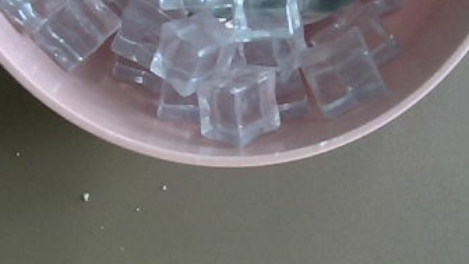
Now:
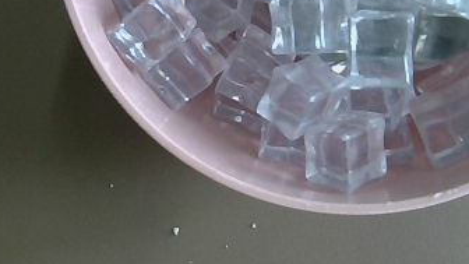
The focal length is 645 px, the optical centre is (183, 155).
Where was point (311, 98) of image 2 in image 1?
[200, 53]
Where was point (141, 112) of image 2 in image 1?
[26, 72]
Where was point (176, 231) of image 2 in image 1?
[86, 196]
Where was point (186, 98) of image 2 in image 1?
[81, 59]
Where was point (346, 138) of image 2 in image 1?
[235, 92]
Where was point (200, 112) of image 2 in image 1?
[98, 74]
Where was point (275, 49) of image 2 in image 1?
[163, 4]
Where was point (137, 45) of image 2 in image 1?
[26, 6]
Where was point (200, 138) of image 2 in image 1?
[94, 99]
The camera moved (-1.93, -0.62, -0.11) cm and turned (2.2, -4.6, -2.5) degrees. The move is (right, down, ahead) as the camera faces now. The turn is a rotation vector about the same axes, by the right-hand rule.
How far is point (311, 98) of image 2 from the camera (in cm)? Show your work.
Match in image 1: (200, 53)
Lens distortion: small
With the camera's turn undone = (200, 53) rotated by (-2.2, 4.6, 2.5) degrees = (256, 80)
Shift in x = 256 - 311 = -55 px
Pixels from centre = 256 - 183 = 73 px
Depth = (focal length · move right - pixels from centre · move ahead) / shift = (645 · (-1.93) - 73 · (-0.11)) / (-55) = (-1244.85 - (-8.03)) / (-55) = -1236.82 / (-55) = 22.5 cm
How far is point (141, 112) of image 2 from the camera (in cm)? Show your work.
Match in image 1: (26, 72)
Lens distortion: small
With the camera's turn undone = (26, 72) rotated by (-2.2, 4.6, 2.5) degrees = (84, 93)
Shift in x = 84 - 141 = -57 px
Pixels from centre = 84 - 183 = -99 px
Depth = (focal length · move right - pixels from centre · move ahead) / shift = (645 · (-1.93) - (-99) · (-0.11)) / (-57) = (-1244.85 - 10.89) / (-57) = -1255.74 / (-57) = 22.0 cm
